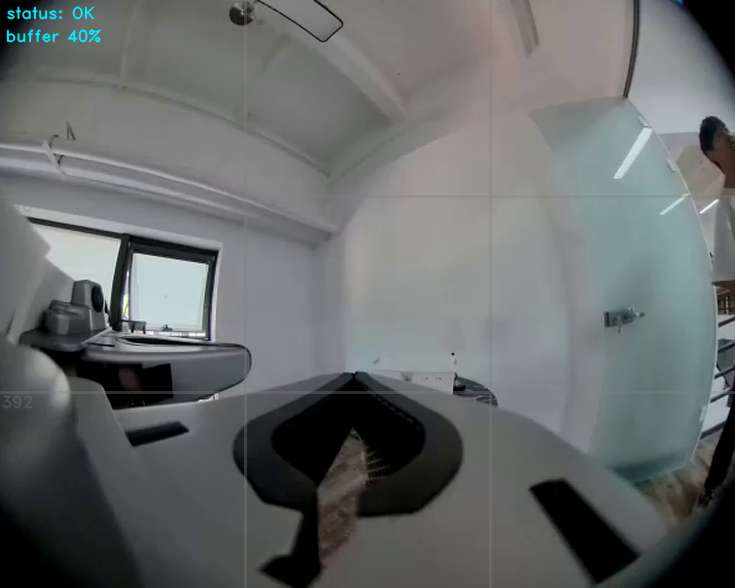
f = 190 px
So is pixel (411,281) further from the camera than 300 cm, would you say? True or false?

False.

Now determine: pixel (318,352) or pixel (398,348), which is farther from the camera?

Pixel (318,352).

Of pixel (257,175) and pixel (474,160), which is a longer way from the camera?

Pixel (257,175).

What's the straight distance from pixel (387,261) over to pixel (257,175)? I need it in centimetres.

Roughly 173 cm.

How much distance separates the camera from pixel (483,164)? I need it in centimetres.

Roughly 102 cm.

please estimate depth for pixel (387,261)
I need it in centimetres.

Roughly 150 cm.

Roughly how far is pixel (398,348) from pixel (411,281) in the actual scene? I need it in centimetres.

Roughly 51 cm.

